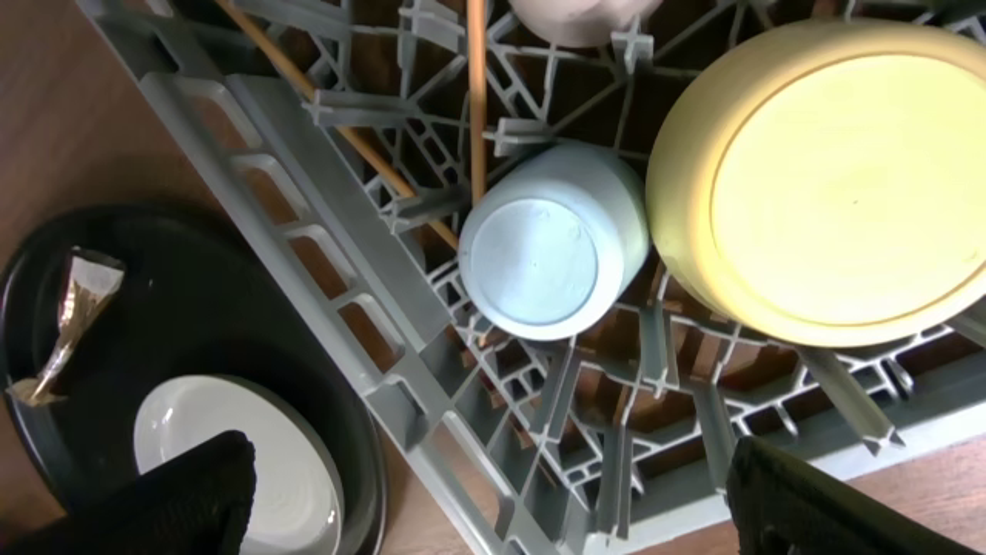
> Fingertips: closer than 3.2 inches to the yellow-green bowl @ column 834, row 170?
no
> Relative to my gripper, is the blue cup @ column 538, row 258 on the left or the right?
right
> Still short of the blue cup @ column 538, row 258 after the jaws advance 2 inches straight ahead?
yes
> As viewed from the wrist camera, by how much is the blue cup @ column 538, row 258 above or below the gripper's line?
up by 0.2 inches
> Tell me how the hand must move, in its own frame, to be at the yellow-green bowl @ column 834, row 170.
right by 4.1 inches, then up by 1.5 inches, then forward by 3.1 inches
